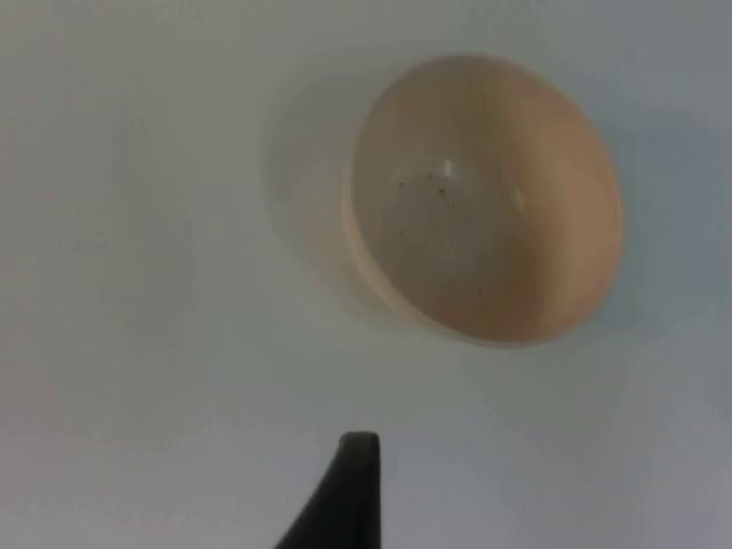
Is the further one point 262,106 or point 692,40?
point 692,40

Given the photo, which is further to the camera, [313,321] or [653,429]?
[653,429]

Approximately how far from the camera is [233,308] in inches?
13.46

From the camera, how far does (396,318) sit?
370mm

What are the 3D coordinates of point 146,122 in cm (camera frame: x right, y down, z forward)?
(-11.0, -8.1, 34.8)

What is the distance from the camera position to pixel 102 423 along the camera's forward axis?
311 mm

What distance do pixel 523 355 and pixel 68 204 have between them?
0.245 meters

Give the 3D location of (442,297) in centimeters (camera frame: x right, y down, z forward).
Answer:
(3.8, 0.6, 37.1)

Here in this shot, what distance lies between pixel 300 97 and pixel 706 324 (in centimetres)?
28.4

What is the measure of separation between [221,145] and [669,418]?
11.73 inches

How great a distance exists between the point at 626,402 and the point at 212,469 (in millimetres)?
237

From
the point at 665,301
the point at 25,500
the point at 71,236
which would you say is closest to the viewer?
the point at 25,500

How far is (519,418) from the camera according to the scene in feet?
1.252

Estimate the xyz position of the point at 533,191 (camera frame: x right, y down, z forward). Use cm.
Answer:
(8.9, -5.2, 38.2)

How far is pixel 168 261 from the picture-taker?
1.103ft

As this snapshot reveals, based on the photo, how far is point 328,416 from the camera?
0.347m

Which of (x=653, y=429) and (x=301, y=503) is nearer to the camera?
(x=301, y=503)

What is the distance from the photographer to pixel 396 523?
34.7 centimetres

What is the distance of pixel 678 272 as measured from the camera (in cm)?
44.2

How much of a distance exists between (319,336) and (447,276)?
0.258ft

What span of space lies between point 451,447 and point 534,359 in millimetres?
71

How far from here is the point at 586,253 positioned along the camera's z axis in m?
0.354

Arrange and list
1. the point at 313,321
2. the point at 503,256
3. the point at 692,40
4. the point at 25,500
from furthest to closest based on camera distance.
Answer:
the point at 692,40
the point at 503,256
the point at 313,321
the point at 25,500
